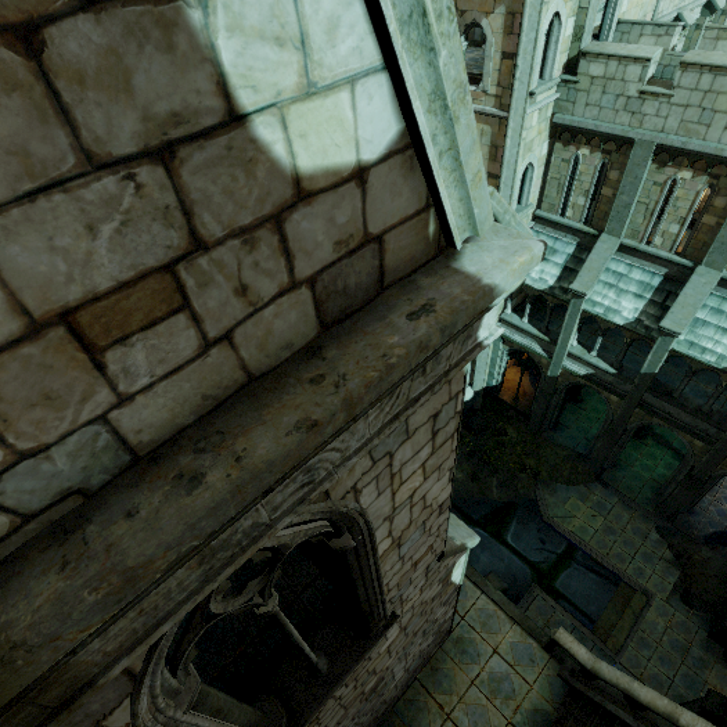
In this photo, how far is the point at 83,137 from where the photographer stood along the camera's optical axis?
3.58 ft

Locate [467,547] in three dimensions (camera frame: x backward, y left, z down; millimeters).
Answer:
(-7643, -1755, 3112)

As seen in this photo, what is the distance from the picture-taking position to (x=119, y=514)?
5.24 feet

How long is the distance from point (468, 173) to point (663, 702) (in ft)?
39.8

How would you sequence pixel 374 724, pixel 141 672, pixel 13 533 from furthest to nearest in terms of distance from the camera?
pixel 374 724 → pixel 141 672 → pixel 13 533

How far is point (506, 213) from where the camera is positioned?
2.84 metres

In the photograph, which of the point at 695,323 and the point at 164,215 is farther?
the point at 695,323

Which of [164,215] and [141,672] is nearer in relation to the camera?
[164,215]

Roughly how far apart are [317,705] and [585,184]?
17.2m

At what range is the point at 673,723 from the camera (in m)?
9.08

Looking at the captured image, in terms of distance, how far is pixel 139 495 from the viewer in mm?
1642

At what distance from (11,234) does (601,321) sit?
19188mm

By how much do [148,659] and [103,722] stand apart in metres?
0.47

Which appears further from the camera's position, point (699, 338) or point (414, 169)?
point (699, 338)

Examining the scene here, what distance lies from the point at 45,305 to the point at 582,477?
2398cm

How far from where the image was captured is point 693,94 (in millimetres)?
12255

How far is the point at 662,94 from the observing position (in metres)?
12.7

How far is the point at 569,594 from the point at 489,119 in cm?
1862

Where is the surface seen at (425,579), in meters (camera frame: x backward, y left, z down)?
(-6.79, -0.93, 3.24)

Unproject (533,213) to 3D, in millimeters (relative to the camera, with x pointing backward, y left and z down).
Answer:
(-18158, -6995, -6176)

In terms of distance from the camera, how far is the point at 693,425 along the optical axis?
55.3ft

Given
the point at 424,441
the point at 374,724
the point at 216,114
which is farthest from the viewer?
the point at 374,724

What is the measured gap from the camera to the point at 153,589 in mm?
1690
